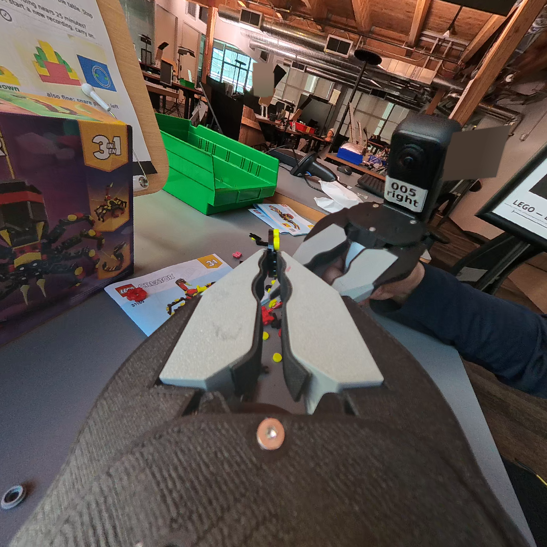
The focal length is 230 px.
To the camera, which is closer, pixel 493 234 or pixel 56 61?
pixel 56 61

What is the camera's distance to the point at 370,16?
4994 mm

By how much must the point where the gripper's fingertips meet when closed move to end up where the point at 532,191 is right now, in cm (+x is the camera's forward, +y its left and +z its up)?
(39.1, -61.3, 17.9)

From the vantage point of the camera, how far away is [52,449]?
12.3cm

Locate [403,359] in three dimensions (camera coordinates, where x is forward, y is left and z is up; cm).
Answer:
(7.0, -4.0, -2.6)

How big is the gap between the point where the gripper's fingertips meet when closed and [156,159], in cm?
25.5

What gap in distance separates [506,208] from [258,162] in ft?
2.06

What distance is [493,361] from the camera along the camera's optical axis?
0.28 metres

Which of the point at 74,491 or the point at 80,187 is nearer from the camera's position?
the point at 74,491

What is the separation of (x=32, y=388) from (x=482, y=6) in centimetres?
432.9

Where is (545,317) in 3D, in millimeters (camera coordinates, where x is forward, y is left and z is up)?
(295, -349, -57)

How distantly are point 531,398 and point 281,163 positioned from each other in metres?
2.07

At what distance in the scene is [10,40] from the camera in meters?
0.18

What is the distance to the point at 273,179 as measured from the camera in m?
0.53

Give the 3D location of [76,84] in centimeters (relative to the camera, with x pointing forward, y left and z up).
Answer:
(21.7, 18.6, 17.9)

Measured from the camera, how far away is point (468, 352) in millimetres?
300

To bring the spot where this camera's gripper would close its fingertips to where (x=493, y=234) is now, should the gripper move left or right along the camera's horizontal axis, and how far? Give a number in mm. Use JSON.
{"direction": "right", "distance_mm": 3712}

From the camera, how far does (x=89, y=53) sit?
0.745 feet

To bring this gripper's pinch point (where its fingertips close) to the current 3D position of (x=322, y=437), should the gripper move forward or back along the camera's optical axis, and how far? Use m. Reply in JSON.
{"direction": "back", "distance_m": 0.103}

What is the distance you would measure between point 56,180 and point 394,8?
23.290ft

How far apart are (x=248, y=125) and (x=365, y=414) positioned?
1.08m

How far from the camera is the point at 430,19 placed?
4.29 metres

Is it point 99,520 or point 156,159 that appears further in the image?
point 156,159

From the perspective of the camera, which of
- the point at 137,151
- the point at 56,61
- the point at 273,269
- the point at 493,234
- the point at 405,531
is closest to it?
the point at 405,531

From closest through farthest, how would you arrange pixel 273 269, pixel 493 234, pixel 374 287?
pixel 273 269
pixel 374 287
pixel 493 234

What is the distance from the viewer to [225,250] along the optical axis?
33.7cm

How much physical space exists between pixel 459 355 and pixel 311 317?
13.60 inches
